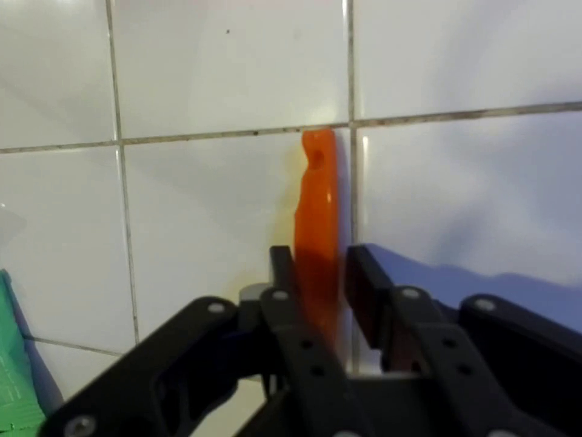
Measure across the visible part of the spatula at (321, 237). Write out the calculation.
Real size: about 1.7 cm
Opposite edges: (293, 237), (339, 237)
Apparent size = 339 - 293 = 46 px
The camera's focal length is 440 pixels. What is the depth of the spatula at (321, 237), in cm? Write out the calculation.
Distance = focal length * real size / apparent size = 440 * 1.7 / 46 = 16.3 cm
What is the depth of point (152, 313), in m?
0.228
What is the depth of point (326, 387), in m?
0.083
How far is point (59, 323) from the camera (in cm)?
25.8
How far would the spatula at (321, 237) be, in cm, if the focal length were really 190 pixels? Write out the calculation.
Distance = focal length * real size / apparent size = 190 * 1.7 / 46 = 7.0 cm
